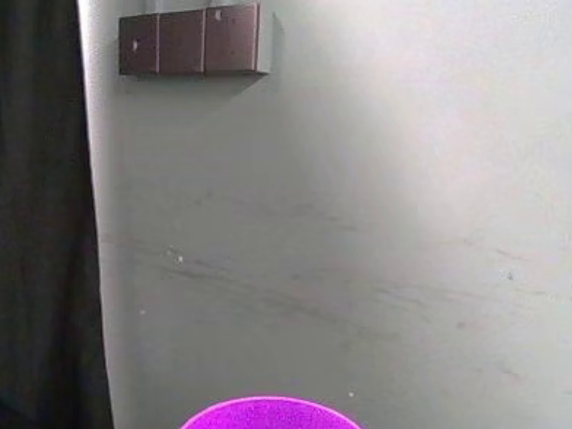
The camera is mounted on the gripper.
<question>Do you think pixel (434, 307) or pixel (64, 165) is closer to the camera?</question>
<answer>Of pixel (64, 165) and pixel (434, 307), the one nearer the lens is pixel (434, 307).</answer>
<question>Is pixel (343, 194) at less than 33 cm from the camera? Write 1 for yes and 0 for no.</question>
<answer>0</answer>
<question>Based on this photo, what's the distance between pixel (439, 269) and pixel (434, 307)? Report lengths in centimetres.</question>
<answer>Pixel (439, 269) and pixel (434, 307) sit about 4.9 cm from each other.</answer>
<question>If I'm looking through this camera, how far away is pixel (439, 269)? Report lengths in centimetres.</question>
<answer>Pixel (439, 269) is at a depth of 71.9 cm.</answer>
